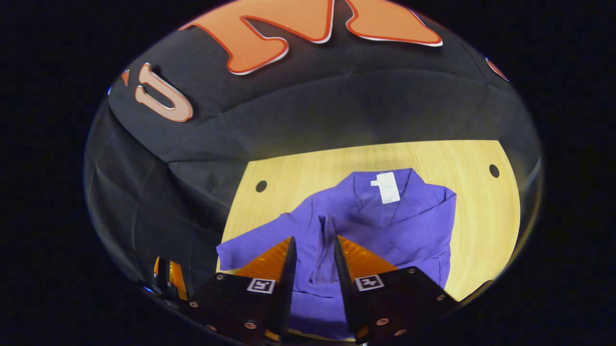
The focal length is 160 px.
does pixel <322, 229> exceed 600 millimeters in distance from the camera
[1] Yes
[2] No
2

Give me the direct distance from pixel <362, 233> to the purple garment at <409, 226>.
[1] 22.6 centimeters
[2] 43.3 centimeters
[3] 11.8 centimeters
3

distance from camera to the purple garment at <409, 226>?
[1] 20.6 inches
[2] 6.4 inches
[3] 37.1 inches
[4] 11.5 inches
4

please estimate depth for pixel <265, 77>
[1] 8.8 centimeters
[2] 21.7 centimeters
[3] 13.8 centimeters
2

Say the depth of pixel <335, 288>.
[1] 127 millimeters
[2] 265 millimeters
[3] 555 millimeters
2

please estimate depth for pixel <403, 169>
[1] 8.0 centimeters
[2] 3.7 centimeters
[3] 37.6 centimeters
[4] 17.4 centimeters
3

